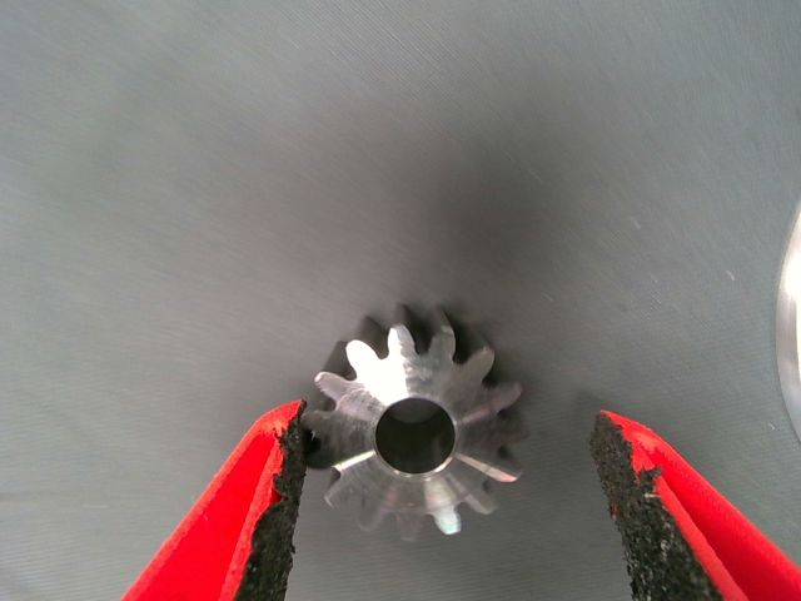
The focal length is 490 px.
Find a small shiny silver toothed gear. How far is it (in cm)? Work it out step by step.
Location: (418, 431)
Edge pixels: (391, 327), (446, 533)
Size in pixels = sqrt((446 - 391)^2 + (533 - 327)^2) = 213 px
True size ≈ 4.6 cm
Distance from the camera = focal length * true size / size in pixels = 490 * 4.6 / 213 = 10.6 cm
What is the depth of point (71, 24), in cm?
9.4
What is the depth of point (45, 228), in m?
0.10
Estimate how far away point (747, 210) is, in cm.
10.5
